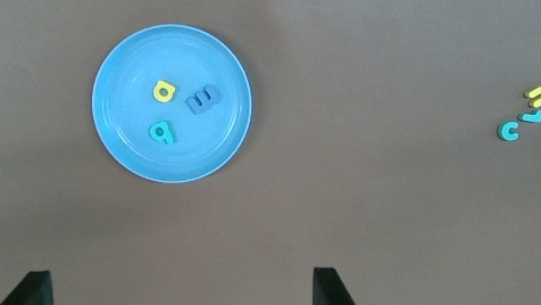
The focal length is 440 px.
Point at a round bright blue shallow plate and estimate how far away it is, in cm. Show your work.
Location: (180, 55)
Endpoints: (92, 103), (250, 103)
Size in pixels = 250 − 92 = 158 px
True size ≈ 19.7 cm
Depth = focal length × true size / size in pixels = 440 × 19.7 / 158 = 54.9 cm
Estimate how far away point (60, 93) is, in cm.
57.0
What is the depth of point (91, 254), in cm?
59.9
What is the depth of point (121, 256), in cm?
60.0
